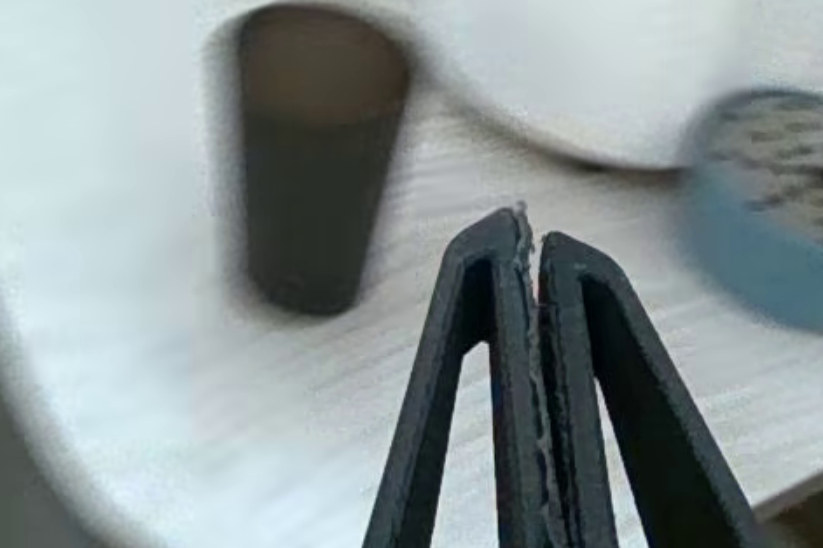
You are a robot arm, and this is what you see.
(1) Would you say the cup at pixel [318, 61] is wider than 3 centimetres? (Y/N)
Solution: Y
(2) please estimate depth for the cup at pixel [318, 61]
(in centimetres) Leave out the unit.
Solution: 45.9
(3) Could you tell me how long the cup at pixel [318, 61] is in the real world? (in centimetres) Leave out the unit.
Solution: 12.2
